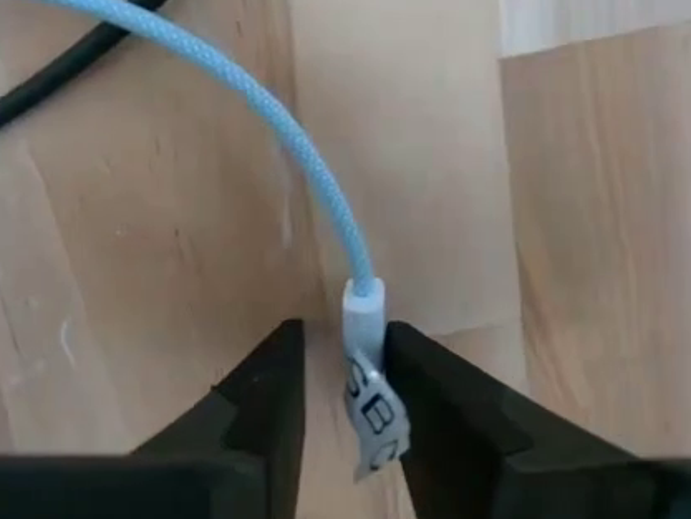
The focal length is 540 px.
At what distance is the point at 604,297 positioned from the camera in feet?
0.387

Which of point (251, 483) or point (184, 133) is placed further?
point (184, 133)

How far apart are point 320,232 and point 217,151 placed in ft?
0.081

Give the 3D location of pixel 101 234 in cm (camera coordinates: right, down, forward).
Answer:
(-4.6, -0.5, 9.8)

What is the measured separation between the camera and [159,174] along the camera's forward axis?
0.096 metres

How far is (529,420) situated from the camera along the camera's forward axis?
68 millimetres

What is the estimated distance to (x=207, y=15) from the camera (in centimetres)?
8.9

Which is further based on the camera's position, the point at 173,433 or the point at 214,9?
the point at 214,9

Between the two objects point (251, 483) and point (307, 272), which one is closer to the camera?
point (251, 483)

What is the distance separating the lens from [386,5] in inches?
3.67

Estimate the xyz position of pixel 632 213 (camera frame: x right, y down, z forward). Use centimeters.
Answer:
(5.7, -0.9, 11.3)

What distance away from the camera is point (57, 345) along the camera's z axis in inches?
4.06

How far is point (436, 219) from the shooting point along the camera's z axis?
107 millimetres

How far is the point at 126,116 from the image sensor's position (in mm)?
92

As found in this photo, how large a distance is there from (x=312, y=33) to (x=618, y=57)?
57 millimetres

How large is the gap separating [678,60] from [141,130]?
0.100 m

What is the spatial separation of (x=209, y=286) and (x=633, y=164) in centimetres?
8.6
